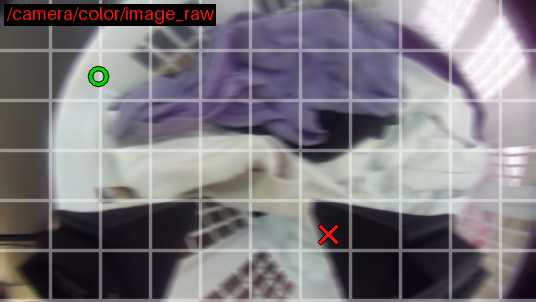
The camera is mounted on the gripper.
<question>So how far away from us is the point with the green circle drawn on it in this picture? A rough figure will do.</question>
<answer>about 13 cm</answer>
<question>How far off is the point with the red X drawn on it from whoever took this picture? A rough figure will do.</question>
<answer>about 9 cm</answer>
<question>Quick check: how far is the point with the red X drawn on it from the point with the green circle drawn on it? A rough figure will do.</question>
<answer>about 22 cm</answer>
